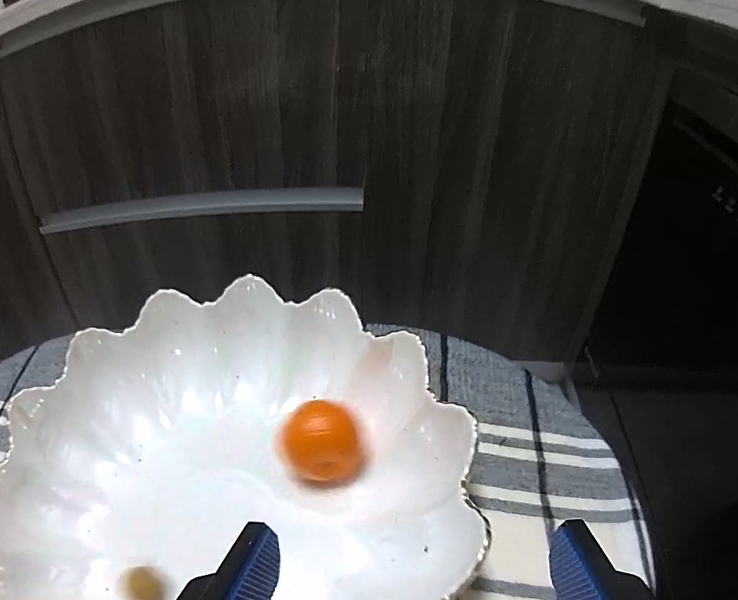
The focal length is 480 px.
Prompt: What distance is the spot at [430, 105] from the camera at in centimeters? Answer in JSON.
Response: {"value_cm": 62.3}

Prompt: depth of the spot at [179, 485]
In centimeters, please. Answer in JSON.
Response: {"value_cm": 27.1}

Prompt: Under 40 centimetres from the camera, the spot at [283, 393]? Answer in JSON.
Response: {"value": true}

